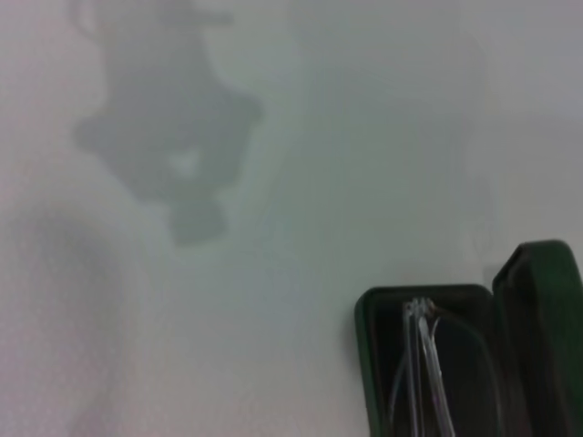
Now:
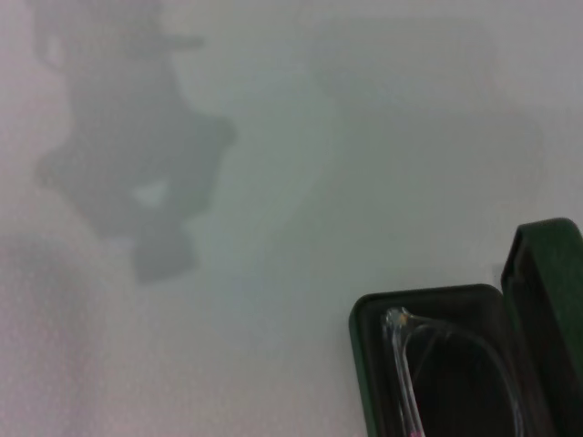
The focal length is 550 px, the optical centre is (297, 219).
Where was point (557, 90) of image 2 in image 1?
[554, 102]
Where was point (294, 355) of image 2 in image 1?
[305, 334]
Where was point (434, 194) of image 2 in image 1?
[437, 193]
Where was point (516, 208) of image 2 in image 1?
[510, 211]
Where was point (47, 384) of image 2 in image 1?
[80, 348]
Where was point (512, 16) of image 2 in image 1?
[519, 26]
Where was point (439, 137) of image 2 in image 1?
[445, 139]
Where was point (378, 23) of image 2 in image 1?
[396, 22]
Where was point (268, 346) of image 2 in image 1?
[282, 324]
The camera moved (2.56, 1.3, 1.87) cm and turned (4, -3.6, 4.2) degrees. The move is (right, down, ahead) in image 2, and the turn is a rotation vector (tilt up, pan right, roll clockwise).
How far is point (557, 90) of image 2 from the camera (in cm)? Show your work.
Match in image 1: (554, 102)
Lens distortion: small
Without the rotation = (554, 102) rotated by (-4, 3.6, -4.2) degrees = (585, 119)
Disparity in y = 119 − 90 = 29 px
Pixels from centre = 119 − 219 = -100 px
Depth = (focal length × move down − pixels from centre × move ahead) / disparity = (550 × 1.3 − (-100) × 1.87) / 29 = (715 − (-187)) / 29 = 902 / 29 = 31.1 cm
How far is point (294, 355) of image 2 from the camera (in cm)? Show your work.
Match in image 1: (305, 334)
Lens distortion: small
Without the rotation = (305, 334) rotated by (-4, 3.6, -4.2) degrees = (350, 373)
Disparity in x = 350 − 294 = 56 px
Pixels from centre = 350 − 297 = 53 px
Depth = (focal length × move right − pixels from centre × move ahead) / disparity = (550 × 2.56 − 53 × 1.87) / 56 = (1408 − 99.11) / 56 = 1308.89 / 56 = 23.4 cm
